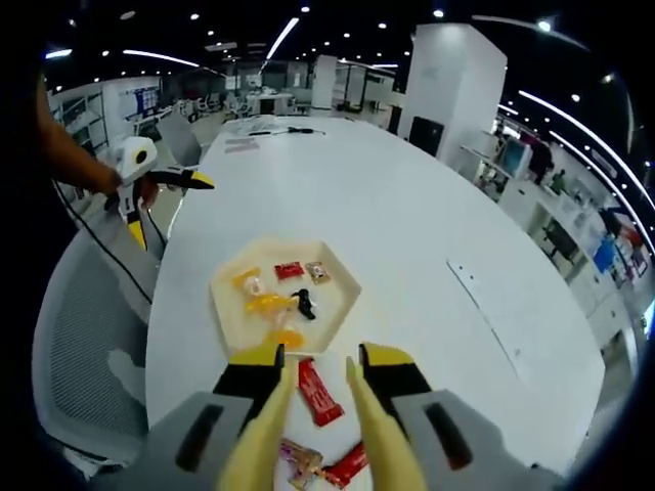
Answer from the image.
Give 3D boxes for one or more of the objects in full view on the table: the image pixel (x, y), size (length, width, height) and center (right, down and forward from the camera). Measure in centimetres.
red candy bar: [324, 410]; [8.4, 3.2, 1.5]; [-1.5, 17.4, 20.9] cm
red candy bar: [284, 271]; [4.3, 2.1, 1.9]; [-6.1, 4.5, 33.9] cm

